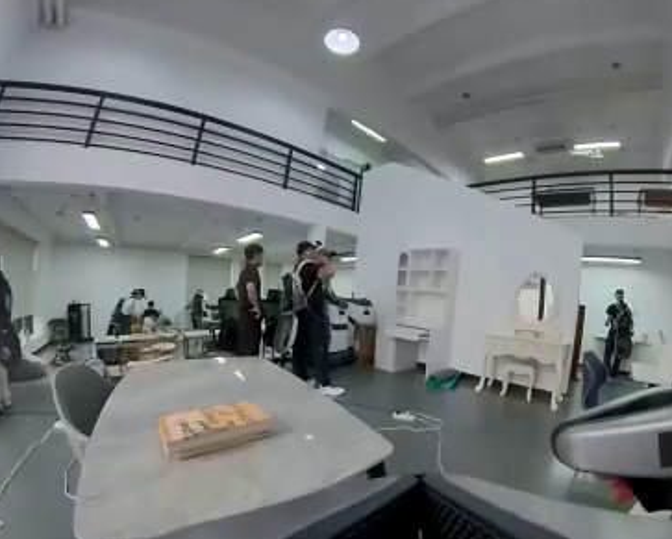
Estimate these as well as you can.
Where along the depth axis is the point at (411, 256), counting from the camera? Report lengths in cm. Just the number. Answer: 421.4
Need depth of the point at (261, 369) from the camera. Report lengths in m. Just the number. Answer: 1.223
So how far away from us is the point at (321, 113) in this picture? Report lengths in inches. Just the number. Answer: 207.1
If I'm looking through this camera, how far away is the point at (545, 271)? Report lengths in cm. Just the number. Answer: 281.2
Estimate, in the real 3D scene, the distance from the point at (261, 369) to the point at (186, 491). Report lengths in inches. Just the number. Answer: 32.8
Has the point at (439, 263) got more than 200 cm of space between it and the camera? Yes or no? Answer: Yes
